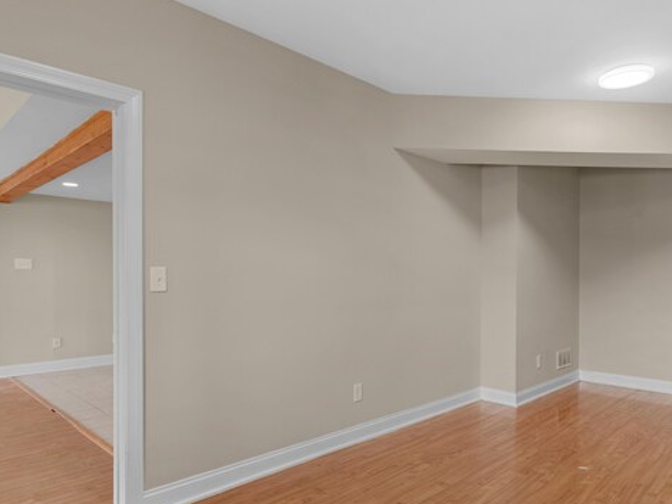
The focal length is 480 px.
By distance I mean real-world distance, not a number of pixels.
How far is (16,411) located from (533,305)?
4.77 meters

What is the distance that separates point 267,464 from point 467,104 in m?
2.89

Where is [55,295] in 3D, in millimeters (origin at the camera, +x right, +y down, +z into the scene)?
(-3608, 564, 6236)

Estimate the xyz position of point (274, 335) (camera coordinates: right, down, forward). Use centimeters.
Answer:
(-36, 50, 286)

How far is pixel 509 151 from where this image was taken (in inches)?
147

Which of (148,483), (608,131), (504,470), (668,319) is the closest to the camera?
(148,483)

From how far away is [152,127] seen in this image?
2.41 m

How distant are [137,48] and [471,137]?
2.37m

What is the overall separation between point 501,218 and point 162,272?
10.3ft

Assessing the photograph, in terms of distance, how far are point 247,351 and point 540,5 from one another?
2.32 m

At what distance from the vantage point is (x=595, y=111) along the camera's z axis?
3729 millimetres

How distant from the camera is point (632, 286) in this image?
4.92 meters

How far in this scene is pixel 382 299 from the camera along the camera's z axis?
11.7 feet

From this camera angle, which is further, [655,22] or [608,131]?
[608,131]

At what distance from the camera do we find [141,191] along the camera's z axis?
2340 mm

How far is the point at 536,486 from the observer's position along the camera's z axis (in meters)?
2.65

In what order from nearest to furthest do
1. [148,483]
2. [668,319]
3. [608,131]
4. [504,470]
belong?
[148,483] < [504,470] < [608,131] < [668,319]

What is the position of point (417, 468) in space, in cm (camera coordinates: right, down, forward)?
(50, 133, 289)

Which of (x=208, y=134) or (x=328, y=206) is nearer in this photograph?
(x=208, y=134)

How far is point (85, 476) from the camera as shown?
111 inches

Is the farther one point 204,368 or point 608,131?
point 608,131

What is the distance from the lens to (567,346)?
5.02 metres

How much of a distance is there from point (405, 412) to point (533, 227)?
216 cm
